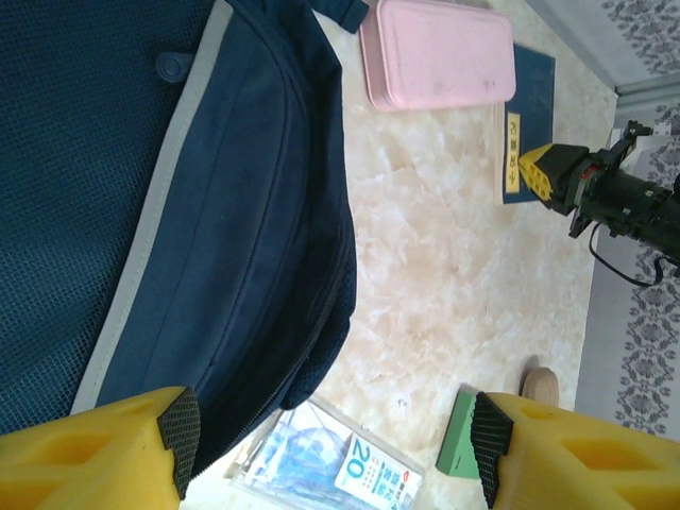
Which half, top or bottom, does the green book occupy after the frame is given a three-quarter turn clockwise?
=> top
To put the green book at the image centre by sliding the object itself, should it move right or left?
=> left
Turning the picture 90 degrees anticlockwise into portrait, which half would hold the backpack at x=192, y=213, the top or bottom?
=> bottom
